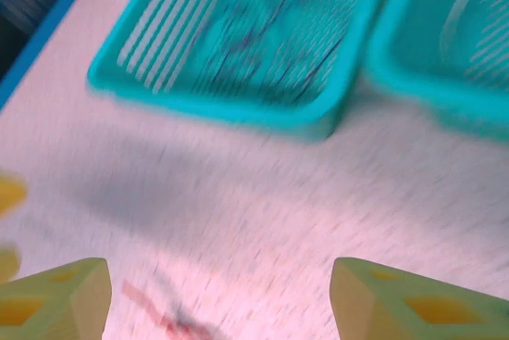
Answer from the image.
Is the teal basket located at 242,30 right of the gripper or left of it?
Right.
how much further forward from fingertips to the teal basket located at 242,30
15.5in.
